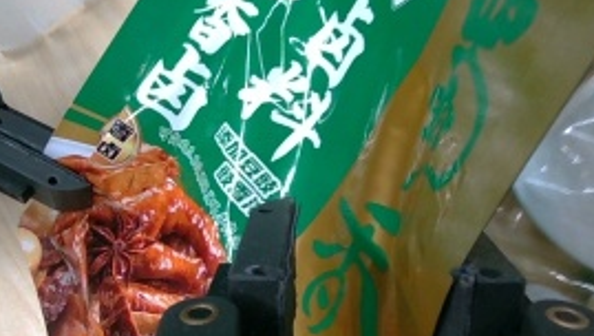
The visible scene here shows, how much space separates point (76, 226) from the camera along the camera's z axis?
180mm

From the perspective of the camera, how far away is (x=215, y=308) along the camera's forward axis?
0.070 meters

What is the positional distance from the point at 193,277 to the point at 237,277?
9.7cm

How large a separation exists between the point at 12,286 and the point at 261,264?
0.183 m

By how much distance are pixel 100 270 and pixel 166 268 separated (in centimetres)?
2.6

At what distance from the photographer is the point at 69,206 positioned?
17.6 centimetres

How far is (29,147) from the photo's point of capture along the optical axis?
176 mm

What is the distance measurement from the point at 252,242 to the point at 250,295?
13 mm

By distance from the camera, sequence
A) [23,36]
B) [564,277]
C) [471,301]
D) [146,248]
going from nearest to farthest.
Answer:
1. [471,301]
2. [564,277]
3. [146,248]
4. [23,36]

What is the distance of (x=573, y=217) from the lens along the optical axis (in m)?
0.130

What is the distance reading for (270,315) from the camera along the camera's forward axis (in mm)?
73

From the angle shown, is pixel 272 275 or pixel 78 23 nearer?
pixel 272 275

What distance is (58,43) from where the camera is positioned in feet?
0.943

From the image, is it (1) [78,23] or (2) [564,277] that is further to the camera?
(1) [78,23]

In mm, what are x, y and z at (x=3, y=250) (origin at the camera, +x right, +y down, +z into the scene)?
(-136, 39, 222)

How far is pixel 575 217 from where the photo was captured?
130mm

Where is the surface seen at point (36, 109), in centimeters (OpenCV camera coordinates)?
(-14.1, -3.1, 26.4)

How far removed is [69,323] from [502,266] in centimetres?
15.3

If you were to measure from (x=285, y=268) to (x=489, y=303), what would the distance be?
0.105 ft

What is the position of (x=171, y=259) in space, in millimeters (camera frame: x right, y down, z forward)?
(-44, 32, 167)

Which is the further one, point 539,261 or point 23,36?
point 23,36

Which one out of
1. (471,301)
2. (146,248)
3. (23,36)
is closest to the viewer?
(471,301)

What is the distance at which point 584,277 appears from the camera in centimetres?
12.4
